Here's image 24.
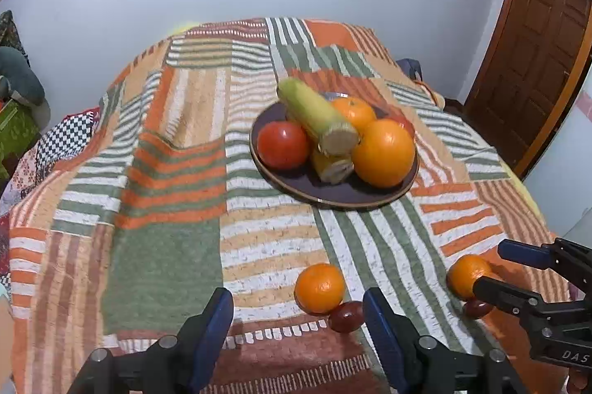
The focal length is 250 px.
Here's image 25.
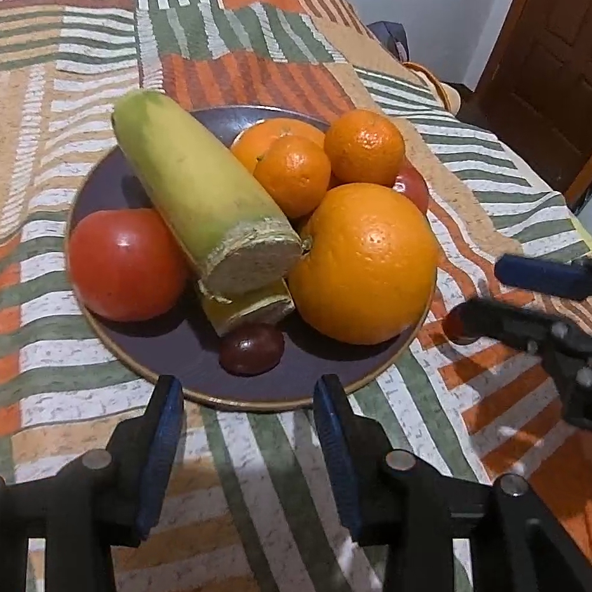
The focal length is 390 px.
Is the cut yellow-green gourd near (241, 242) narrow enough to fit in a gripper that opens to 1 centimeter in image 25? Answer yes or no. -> no
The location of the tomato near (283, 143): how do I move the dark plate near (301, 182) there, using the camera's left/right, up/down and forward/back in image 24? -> 1.7 centimeters left, 3.1 centimeters up, 2.7 centimeters back
